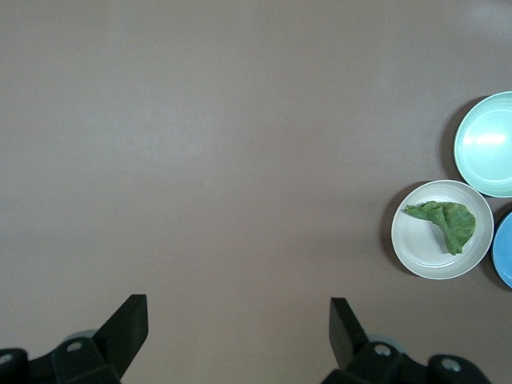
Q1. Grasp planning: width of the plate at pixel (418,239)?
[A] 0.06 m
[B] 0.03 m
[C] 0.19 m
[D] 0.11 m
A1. [C] 0.19 m

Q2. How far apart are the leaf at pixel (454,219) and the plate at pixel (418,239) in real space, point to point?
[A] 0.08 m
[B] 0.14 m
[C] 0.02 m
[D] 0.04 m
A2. [A] 0.08 m

